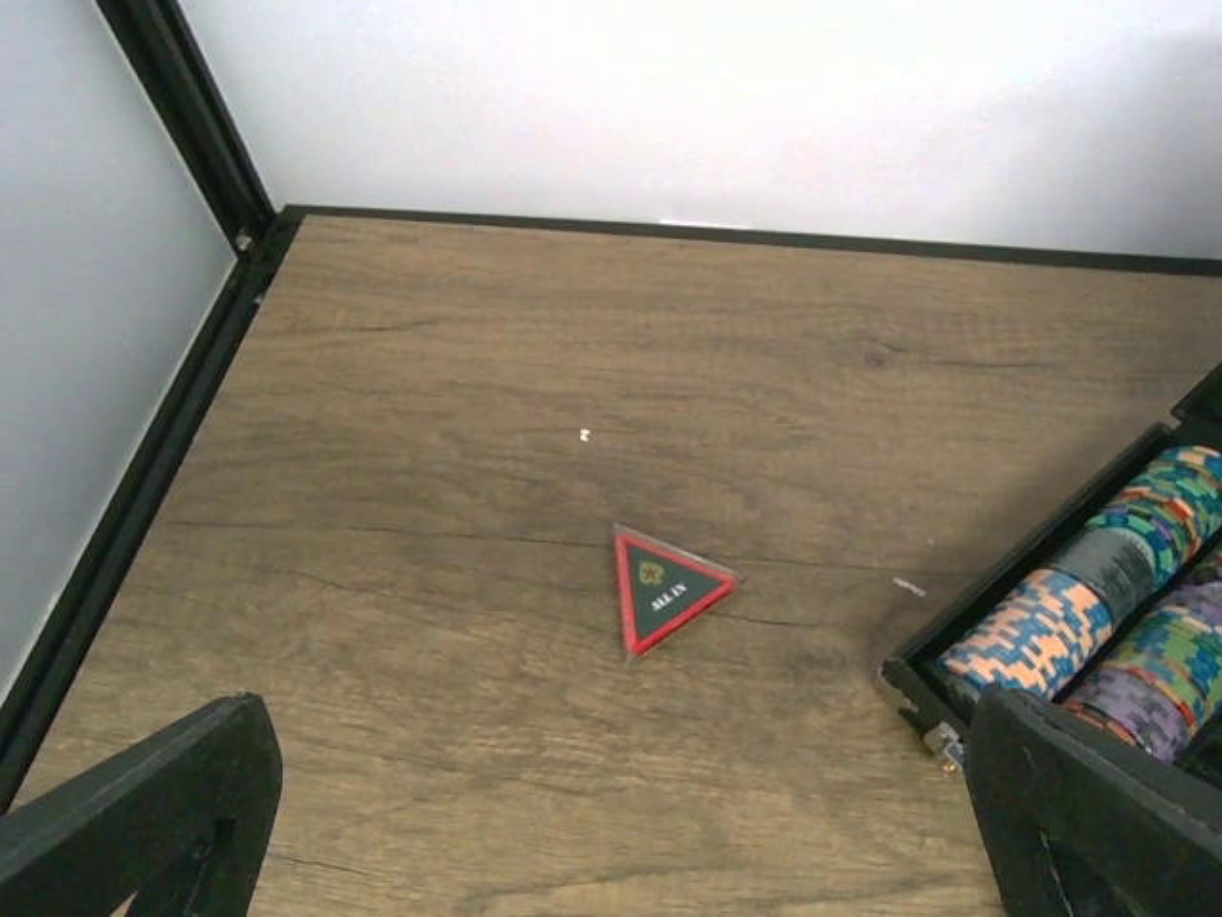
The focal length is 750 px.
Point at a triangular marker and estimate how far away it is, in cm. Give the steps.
Position in the image: (669, 583)
Edge pixels: (636, 653), (679, 549)
Apparent size = sqrt((679 - 636)**2 + (653 - 549)**2) = 113 px
Real size ~ 5.5 cm
Depth = focal length * real size / apparent size = 750 * 5.5 / 113 = 36.5 cm
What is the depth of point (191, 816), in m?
0.077
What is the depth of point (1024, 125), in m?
0.442
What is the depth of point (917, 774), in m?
0.313
